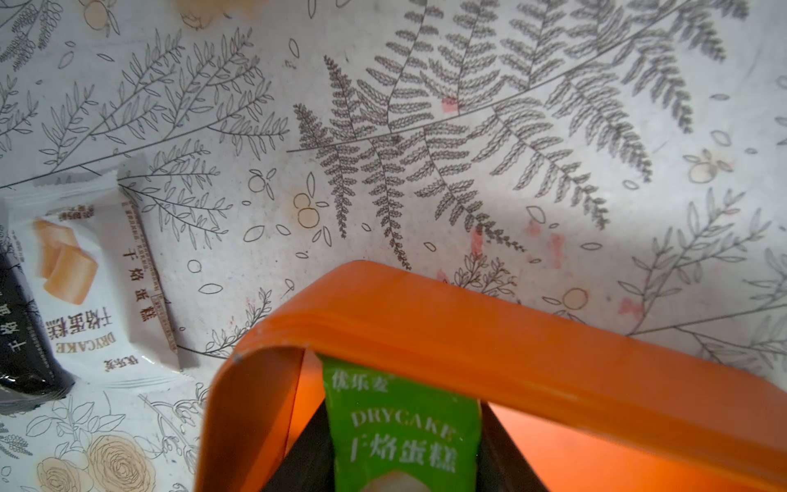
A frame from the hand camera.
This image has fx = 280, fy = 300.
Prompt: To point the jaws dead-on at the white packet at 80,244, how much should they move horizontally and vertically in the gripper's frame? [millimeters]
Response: The gripper should go 121 mm left and 41 mm up.

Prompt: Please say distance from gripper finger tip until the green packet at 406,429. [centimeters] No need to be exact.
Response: 3 cm away.

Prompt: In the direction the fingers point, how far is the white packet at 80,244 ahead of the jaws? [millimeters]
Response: 32 mm along the approach axis.

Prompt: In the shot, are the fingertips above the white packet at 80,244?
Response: No.

